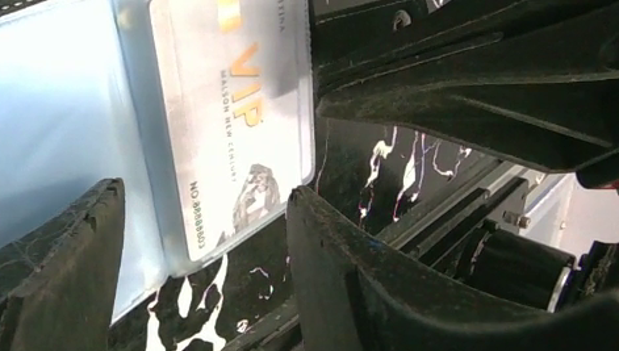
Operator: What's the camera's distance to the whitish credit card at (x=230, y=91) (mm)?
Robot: 168 millimetres
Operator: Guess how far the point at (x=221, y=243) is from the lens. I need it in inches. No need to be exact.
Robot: 7 inches
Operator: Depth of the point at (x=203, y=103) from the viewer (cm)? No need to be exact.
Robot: 16 centimetres
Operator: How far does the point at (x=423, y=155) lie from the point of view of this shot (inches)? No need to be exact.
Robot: 13 inches
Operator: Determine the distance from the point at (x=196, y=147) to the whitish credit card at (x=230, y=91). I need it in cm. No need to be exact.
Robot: 2 centimetres
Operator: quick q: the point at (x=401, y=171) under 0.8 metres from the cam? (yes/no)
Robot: yes
